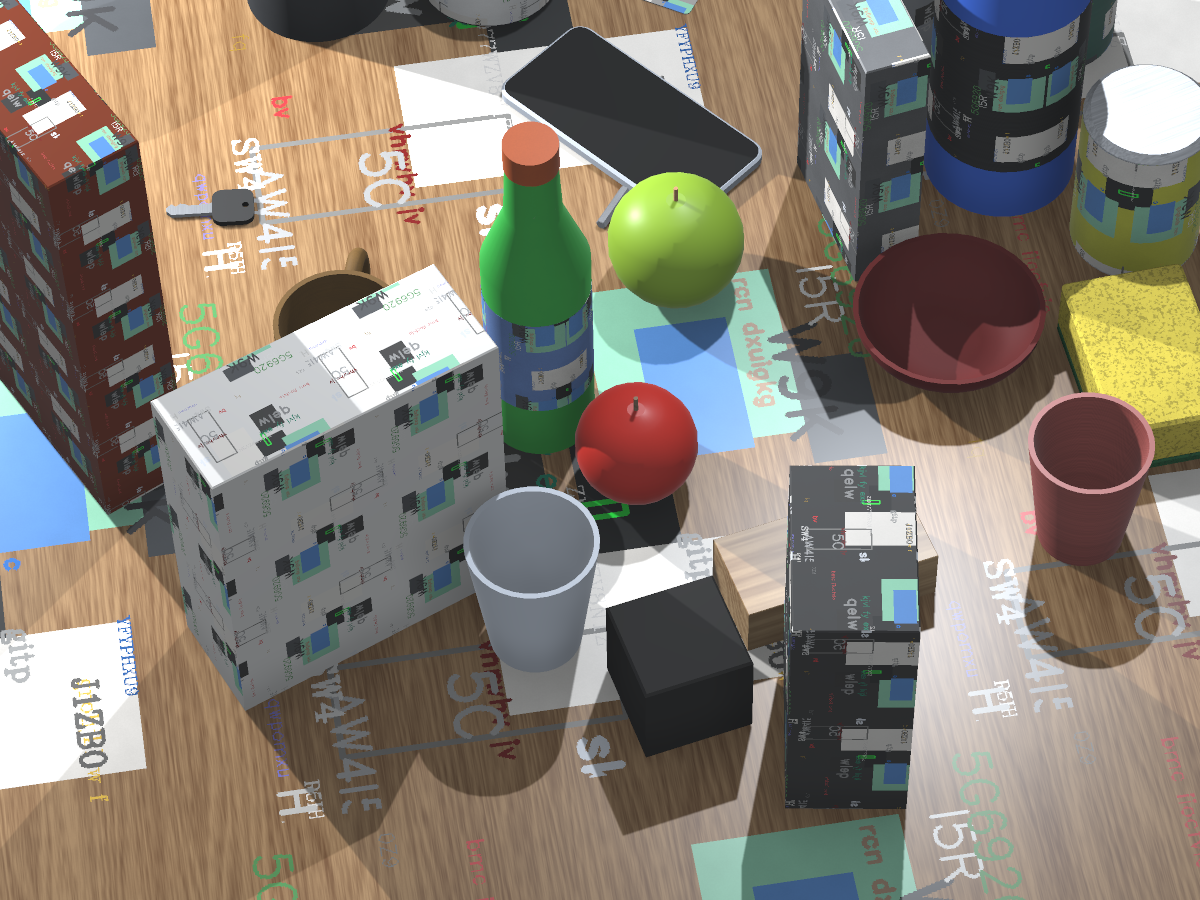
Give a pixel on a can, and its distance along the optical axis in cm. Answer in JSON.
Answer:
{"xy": [1138, 170], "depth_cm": 236.3}

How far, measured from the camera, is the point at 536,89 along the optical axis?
2527mm

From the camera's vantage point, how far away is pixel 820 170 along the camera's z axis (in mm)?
2452

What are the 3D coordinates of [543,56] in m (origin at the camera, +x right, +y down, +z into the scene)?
(-0.034, -0.235, 2.542)

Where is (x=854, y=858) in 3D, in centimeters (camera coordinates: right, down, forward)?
(13.3, 21.3, 222.0)

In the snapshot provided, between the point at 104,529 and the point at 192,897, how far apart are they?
243mm

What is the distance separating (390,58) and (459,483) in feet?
1.342

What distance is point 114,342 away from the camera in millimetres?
2252

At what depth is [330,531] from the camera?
220.1 cm

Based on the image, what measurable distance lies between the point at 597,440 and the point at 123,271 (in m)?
0.281

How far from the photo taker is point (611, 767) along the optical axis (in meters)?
2.255

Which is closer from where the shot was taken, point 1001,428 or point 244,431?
point 244,431

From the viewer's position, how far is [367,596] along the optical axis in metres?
2.265

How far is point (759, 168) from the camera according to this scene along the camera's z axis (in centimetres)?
249.9

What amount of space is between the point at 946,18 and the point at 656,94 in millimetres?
222

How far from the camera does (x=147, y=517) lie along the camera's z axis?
235.6cm

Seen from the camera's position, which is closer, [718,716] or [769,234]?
[718,716]
